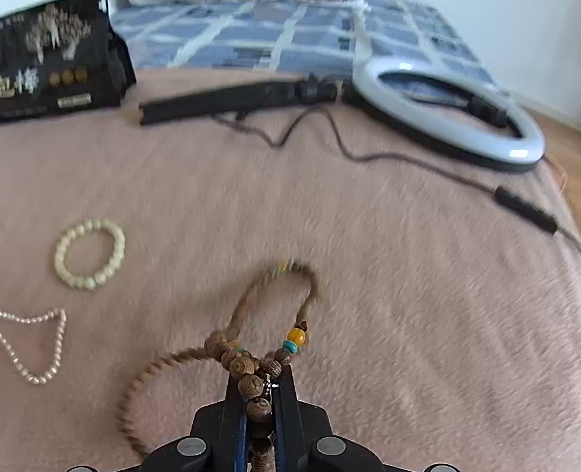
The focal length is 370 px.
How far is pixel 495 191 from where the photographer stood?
302 mm

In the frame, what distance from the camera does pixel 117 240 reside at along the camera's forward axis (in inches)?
9.27

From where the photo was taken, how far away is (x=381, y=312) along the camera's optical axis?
211 mm

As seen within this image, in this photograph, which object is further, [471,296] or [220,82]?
[220,82]

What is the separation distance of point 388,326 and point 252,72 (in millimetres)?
363

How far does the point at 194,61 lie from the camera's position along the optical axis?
513 millimetres

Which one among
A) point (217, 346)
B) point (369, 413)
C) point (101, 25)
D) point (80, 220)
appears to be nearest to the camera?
point (217, 346)

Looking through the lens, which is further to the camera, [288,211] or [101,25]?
[101,25]

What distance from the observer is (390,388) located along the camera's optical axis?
0.178 metres

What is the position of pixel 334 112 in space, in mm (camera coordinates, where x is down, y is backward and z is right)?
(-132, -373, 47)

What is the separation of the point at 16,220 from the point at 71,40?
0.227 meters

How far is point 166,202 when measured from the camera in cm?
26.8

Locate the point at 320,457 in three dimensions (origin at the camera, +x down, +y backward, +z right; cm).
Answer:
(4.5, -6.5, 0.7)

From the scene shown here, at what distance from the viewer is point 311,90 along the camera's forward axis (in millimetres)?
374

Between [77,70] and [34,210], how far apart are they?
0.626 ft

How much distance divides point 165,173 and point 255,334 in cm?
16.8

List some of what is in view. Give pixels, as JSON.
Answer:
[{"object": "cream bead bracelet", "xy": [90, 255]}, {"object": "brown wooden bead necklace", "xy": [208, 350]}]

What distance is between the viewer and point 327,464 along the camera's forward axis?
0.063 m
